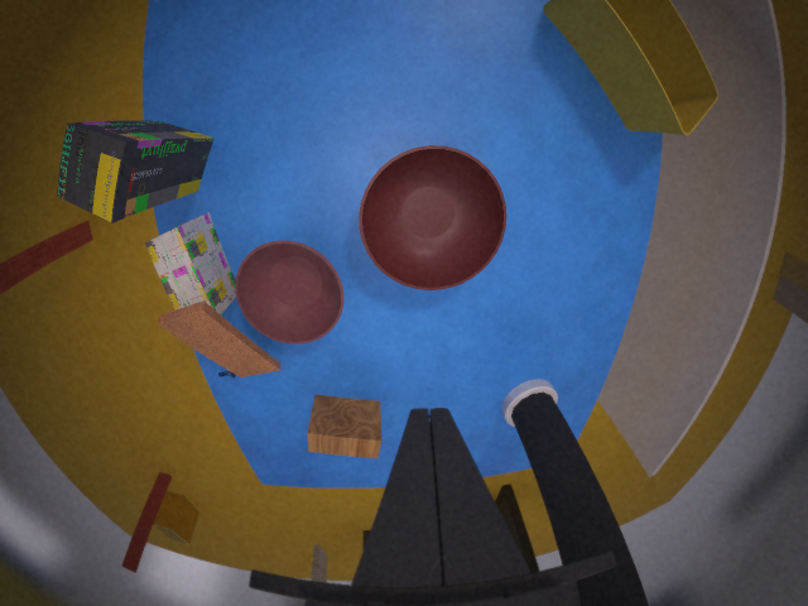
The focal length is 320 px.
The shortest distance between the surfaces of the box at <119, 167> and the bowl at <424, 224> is 7 inches.
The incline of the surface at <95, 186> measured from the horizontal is 0°.
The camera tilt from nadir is 27°.
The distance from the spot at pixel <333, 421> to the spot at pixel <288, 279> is 7 inches.
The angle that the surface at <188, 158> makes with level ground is 90°.
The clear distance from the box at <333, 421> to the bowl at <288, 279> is 4 inches.
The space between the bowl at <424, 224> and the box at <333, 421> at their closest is 8 inches.
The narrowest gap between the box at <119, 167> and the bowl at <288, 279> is 4 inches.
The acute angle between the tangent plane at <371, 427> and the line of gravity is 0°.
